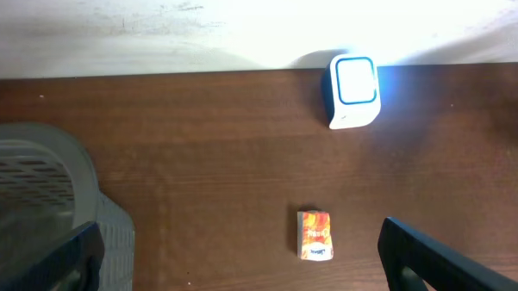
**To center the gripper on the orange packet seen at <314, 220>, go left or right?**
right

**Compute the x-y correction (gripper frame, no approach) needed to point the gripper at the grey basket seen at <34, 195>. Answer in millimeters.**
299 left, 178 down

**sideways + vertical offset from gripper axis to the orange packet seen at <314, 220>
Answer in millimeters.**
120 right, 263 down

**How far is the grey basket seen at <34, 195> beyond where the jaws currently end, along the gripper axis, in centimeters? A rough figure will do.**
25

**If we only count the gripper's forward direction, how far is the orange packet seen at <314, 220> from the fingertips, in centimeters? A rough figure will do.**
29

